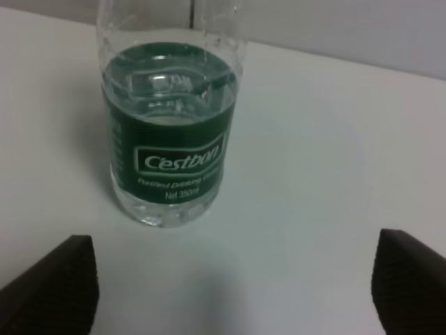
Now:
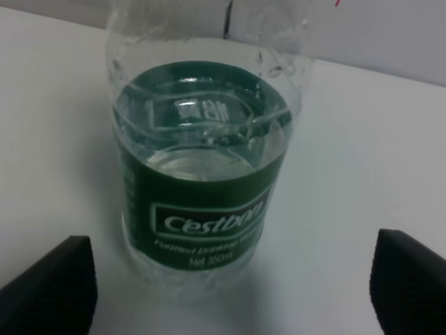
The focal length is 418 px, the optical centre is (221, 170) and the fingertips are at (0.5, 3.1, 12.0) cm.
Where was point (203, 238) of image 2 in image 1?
[175, 174]
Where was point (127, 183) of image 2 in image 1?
[115, 133]
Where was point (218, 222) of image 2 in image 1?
[185, 160]
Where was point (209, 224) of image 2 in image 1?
[178, 161]
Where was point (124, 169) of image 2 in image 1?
[112, 122]
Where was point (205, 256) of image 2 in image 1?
[177, 190]
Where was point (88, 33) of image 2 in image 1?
[77, 26]
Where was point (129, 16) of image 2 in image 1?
[114, 5]
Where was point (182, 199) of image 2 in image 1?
[157, 141]
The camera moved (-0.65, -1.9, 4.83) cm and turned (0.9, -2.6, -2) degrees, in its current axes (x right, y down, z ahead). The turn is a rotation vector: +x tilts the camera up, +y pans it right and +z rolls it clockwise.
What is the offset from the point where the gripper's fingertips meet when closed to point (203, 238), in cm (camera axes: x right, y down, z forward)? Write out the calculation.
Match in image 1: (175, 174)
Lens distortion: small
Corrected for the turn = (175, 174) rotated by (-0.9, 2.6, 2) degrees = (194, 179)
Parallax in y = 179 − 238 = -59 px
Pixels from centre = 179 − 170 = 9 px
Depth = (focal length × move down − pixels from centre × move ahead) / parallax = (418 × (-1.9) − 9 × 4.83) / (-59) = (-794.2 − 43.47) / (-59) = -837.67 / (-59) = 14.2 cm
Right of the camera = (x − centre x) × depth / focal length = (203 − 221) × 14.2 / 418 = -0.6 cm
Down from the camera = (y − centre y) × depth / focal length = (238 − 170) × 14.2 / 418 = 2.3 cm
Offset = (right, down, depth) − fingertips = (-0.6, 2.3, 14.2) − (0.5, 3.1, 12.0) = (-1.1, -0.8, 2.2) cm
Between the fingers? no
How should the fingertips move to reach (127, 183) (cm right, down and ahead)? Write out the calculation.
Match in image 1: (115, 133)
Lens distortion: small
Corrected for the turn = (115, 133) rotated by (-0.9, 2.6, 2) degrees = (136, 137)
Parallax in y = 137 − 183 = -46 px
Pixels from centre = 137 − 170 = -33 px
Depth = (focal length × move down − pixels from centre × move ahead) / parallax = (418 × (-1.9) − (-33) × 4.83) / (-46) = (-794.2 − (-159.39)) / (-46) = -634.81 / (-46) = 13.8 cm
Right of the camera = (x − centre x) × depth / focal length = (127 − 221) × 13.8 / 418 = -3.1 cm
Down from the camera = (y − centre y) × depth / focal length = (183 − 170) × 13.8 / 418 = 0.4 cm
Offset = (right, down, depth) − fingertips = (-3.1, 0.4, 13.8) − (0.5, 3.1, 12.0) = (-3.6, -2.7, 1.8) cm
Between the fingers? no
